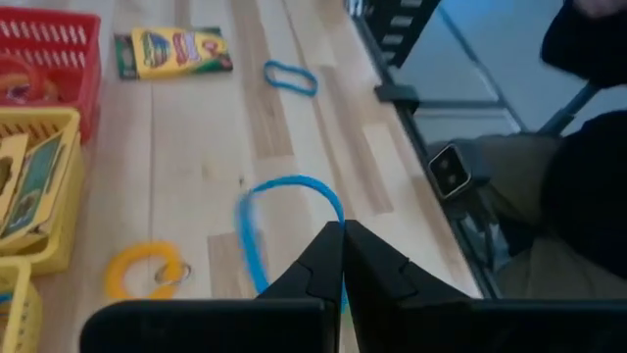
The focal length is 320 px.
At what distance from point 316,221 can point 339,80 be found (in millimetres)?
198

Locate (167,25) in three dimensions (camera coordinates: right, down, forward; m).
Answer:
(-0.181, -0.186, 0.382)

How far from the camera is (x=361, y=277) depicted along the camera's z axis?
7.9 cm

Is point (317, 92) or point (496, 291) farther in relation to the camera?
point (317, 92)

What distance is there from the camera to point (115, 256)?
0.233 metres

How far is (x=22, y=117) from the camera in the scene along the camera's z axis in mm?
218

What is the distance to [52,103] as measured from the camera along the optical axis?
258 mm

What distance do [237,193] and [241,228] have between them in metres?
0.034

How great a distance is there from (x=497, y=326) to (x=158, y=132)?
0.321 m

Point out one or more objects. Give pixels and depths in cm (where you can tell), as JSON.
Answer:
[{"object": "yellow-and-green crayon box", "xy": [172, 51], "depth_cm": 34.6}, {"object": "blue coil ring", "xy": [257, 230]}]

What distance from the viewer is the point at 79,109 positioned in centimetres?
23.2

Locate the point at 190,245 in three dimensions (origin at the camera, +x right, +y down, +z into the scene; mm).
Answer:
(-100, 53, 252)

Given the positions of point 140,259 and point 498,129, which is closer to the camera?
point 140,259

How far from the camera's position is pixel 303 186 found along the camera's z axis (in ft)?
1.002

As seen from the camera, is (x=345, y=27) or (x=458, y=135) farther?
(x=458, y=135)

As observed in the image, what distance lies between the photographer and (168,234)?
0.829ft

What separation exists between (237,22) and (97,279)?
345 mm

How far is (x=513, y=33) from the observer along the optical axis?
8.166 feet
